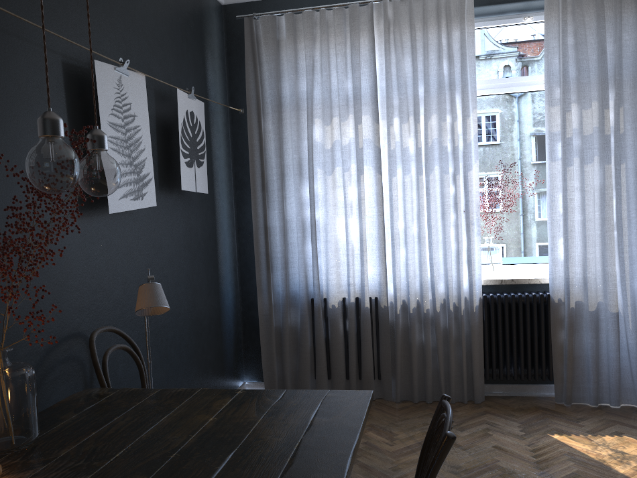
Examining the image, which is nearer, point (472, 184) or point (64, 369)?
point (64, 369)

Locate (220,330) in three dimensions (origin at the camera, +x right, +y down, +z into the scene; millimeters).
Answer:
(-686, 637, 4137)

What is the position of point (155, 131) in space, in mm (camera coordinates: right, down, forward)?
(-900, -591, 3279)

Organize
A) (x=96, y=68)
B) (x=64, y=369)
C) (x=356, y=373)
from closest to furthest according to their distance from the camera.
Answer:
(x=64, y=369), (x=96, y=68), (x=356, y=373)

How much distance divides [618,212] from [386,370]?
1848 mm

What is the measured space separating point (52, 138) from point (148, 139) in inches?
69.8

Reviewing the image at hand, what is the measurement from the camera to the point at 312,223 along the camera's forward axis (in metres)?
4.24

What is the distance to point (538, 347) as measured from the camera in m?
4.14

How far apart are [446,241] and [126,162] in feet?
7.24

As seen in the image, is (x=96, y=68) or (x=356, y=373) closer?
(x=96, y=68)

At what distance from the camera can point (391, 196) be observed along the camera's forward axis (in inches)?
161

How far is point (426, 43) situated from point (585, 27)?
997 millimetres

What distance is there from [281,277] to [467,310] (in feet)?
4.35

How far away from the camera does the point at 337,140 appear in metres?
4.23

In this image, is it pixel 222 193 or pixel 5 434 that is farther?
pixel 222 193

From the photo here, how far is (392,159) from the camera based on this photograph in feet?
13.4

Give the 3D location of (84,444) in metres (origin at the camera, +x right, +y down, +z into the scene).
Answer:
(-0.68, 0.59, 1.70)

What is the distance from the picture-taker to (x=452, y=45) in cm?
398

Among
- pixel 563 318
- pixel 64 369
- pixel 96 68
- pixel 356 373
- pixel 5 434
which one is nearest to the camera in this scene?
pixel 5 434

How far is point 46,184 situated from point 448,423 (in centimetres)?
111

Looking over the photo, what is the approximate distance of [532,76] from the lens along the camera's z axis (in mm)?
4267

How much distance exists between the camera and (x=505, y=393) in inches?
166

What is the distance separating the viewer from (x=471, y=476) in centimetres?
298
